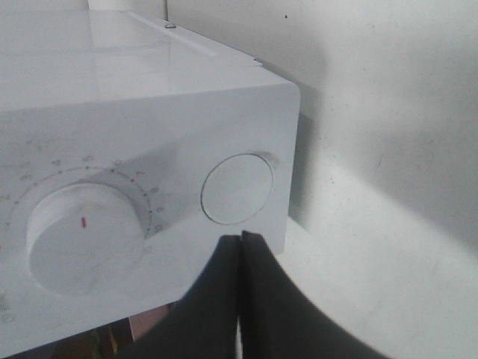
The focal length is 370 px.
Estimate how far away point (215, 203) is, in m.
0.167
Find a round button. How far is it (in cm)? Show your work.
Position in the image: (237, 188)
Edge pixels: (206, 215), (267, 162)
Apparent size = sqrt((267 - 206)^2 + (215 - 162)^2) = 81 px
Real size ≈ 3.7 cm
Distance = focal length * real size / apparent size = 370 * 3.7 / 81 = 16.9 cm
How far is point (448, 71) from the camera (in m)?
0.117
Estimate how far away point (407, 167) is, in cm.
13.7
